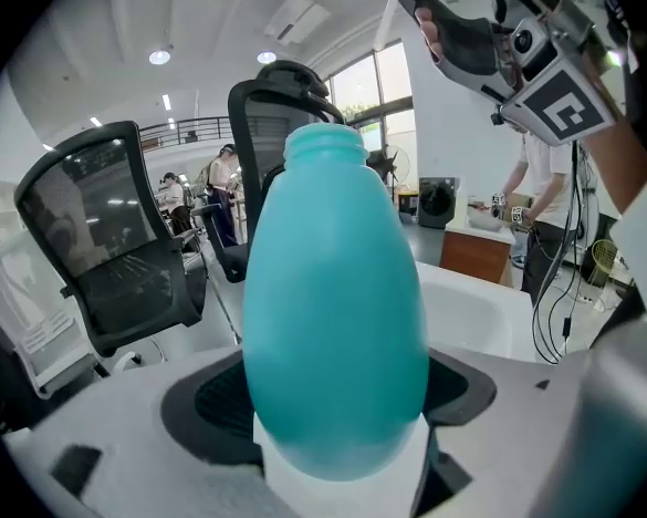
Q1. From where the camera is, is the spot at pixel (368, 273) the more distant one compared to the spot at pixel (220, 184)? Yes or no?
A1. no

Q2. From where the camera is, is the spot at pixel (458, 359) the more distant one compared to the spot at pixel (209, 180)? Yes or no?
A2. no

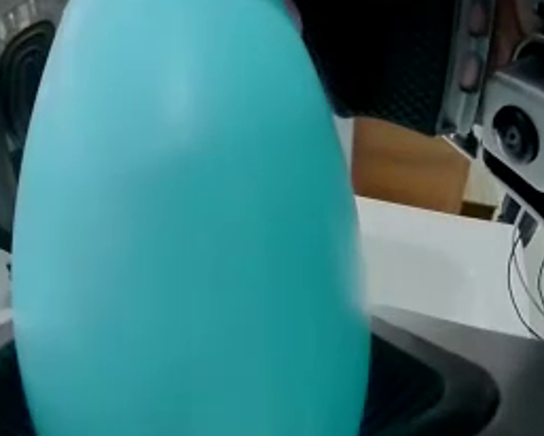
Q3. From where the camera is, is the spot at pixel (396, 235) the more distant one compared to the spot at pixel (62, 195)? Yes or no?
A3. yes

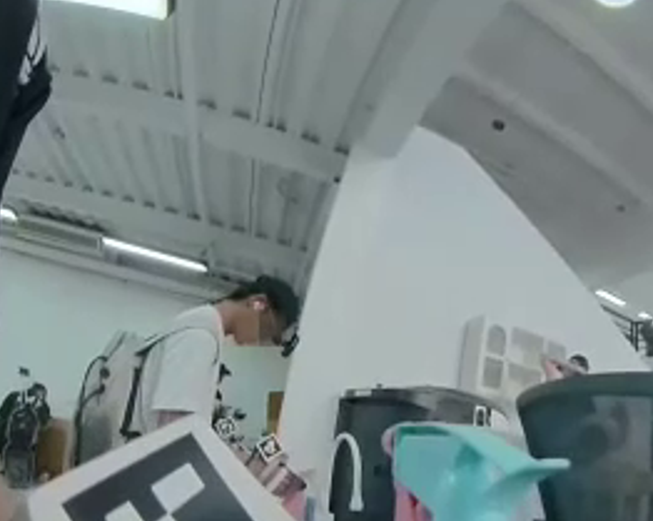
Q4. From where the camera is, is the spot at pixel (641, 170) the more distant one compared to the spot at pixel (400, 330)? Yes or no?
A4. yes

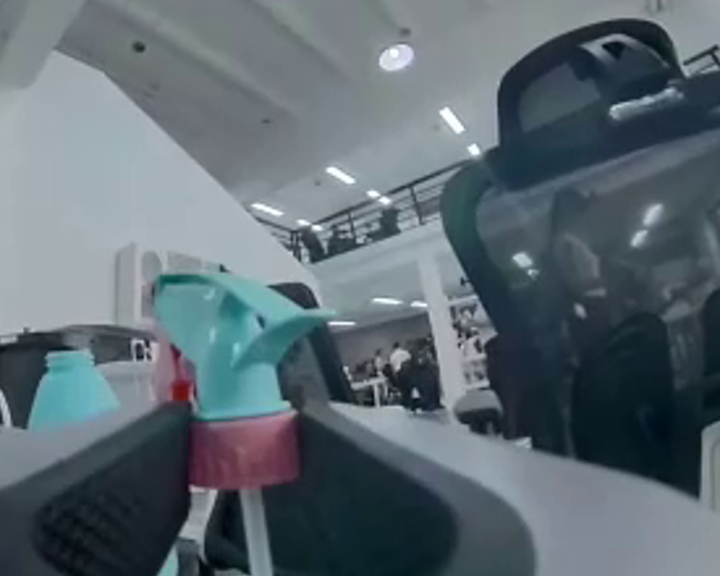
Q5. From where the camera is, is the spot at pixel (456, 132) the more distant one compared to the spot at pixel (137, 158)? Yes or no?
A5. yes

